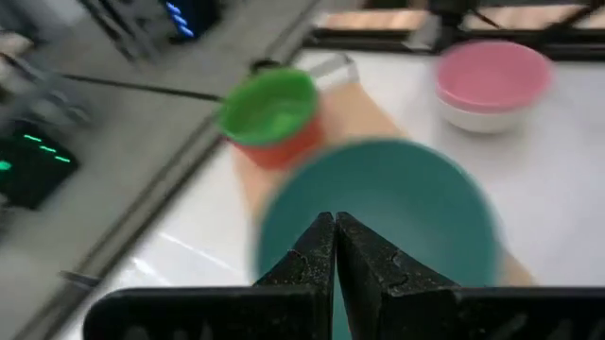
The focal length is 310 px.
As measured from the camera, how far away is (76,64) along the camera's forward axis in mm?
3821

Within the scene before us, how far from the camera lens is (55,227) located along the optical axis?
2.093 meters

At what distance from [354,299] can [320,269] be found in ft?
0.063

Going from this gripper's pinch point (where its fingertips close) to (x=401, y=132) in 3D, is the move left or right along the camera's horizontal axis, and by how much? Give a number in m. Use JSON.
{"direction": "right", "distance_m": 0.101}

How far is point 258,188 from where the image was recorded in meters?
0.367

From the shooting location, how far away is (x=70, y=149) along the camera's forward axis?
2.631 meters

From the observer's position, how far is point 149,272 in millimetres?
523

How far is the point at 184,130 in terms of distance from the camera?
2266 millimetres

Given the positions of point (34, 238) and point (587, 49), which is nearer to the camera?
point (587, 49)

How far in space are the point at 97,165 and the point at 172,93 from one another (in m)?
0.837

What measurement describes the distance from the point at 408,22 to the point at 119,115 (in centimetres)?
274.6

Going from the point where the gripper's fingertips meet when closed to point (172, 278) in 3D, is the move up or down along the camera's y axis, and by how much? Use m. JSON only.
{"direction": "down", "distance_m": 0.154}

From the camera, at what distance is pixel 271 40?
270.2cm

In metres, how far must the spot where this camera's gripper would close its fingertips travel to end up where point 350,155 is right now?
0.113

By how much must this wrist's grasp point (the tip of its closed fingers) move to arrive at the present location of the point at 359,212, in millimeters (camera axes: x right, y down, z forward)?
(30, 10, 120)

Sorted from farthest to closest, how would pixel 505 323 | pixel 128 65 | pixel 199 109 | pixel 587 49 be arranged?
pixel 128 65 > pixel 199 109 > pixel 587 49 > pixel 505 323

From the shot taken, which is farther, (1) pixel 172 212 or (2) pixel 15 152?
(2) pixel 15 152

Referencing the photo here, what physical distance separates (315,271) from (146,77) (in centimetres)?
346.7

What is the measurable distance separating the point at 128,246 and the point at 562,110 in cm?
77.2

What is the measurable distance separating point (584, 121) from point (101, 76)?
4.086 metres

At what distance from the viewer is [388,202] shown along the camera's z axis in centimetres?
22.5

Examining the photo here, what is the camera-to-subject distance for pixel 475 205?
0.187 m

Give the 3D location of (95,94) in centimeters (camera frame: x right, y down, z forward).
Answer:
(-216.2, -81.1, 312.8)

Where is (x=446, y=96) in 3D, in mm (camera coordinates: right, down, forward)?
(199, -108, 430)

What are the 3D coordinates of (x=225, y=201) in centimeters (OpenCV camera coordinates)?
(-14.9, 5.3, 57.1)

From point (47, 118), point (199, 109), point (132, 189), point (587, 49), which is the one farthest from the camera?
point (47, 118)
